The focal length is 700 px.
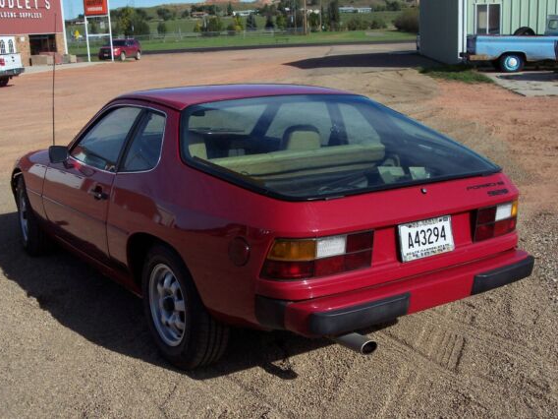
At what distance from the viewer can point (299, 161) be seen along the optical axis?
13.4 ft

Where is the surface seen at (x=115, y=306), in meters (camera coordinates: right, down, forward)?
(-1.15, 0.68, 4.97)

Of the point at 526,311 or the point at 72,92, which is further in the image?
the point at 72,92

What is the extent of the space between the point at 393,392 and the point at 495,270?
0.87 meters

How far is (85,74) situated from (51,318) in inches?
1325

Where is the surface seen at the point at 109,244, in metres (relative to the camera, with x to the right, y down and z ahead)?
(-1.07, 0.22, 4.44)

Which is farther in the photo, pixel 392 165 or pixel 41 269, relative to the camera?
pixel 41 269

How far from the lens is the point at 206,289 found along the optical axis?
3.57 m

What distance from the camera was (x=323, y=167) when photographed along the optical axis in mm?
4000

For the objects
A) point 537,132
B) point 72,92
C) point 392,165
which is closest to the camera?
point 392,165

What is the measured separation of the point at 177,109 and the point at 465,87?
57.4 ft

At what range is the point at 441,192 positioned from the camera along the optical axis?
3.66 meters

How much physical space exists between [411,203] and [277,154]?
96 cm

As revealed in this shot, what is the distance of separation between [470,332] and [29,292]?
3195 millimetres

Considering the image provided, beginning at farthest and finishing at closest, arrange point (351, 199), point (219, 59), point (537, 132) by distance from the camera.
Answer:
1. point (219, 59)
2. point (537, 132)
3. point (351, 199)

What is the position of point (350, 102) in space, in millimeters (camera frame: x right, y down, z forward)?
(481, -720, 4731)

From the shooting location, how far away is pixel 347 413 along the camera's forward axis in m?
3.44

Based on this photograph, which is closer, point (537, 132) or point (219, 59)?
point (537, 132)

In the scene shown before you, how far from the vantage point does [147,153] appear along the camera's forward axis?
4.17 meters

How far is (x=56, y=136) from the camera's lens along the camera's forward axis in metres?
14.5

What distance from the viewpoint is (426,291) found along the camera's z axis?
3.53 metres

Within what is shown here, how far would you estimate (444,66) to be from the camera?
27.5 meters

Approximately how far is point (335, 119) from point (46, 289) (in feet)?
8.35
